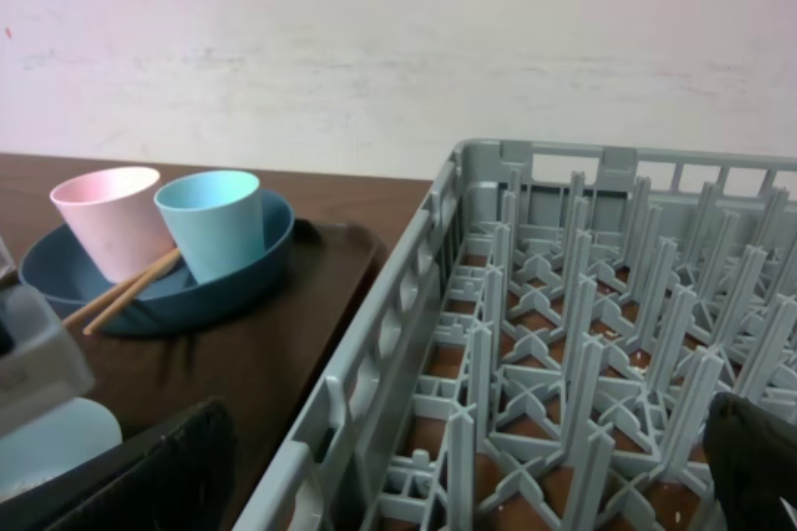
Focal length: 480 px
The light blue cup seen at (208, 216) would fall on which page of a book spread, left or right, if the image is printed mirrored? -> Right
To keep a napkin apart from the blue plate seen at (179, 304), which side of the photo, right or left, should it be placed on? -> Right
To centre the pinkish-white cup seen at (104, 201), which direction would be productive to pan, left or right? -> Left
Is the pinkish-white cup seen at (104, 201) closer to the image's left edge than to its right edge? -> Yes
